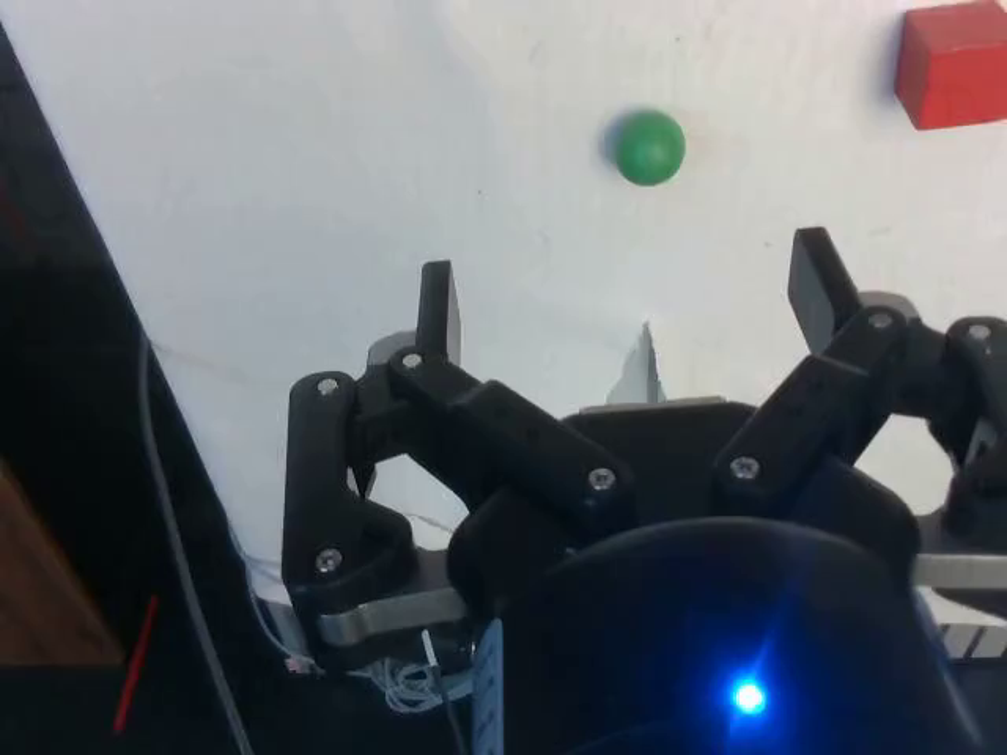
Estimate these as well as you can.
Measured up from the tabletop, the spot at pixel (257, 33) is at 0 cm.
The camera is 52 cm above the tabletop.
